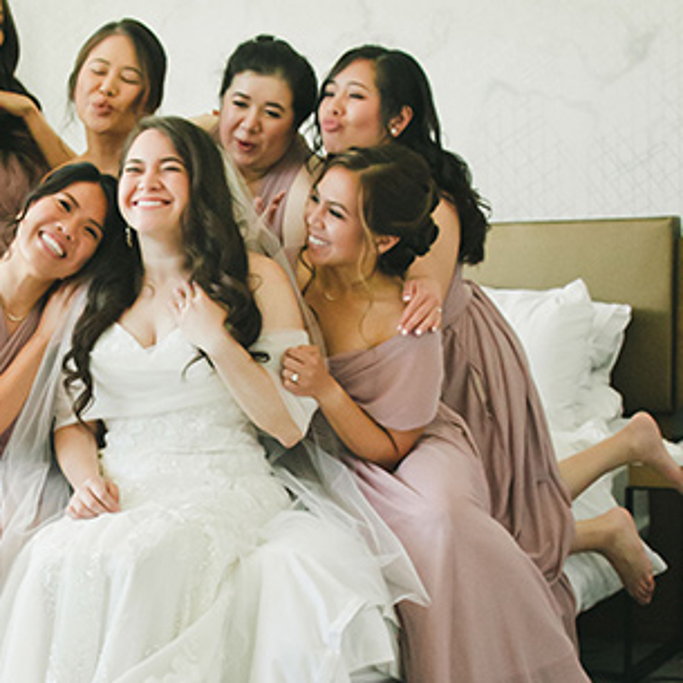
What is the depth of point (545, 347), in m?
4.445
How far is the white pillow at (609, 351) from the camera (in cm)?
464.8
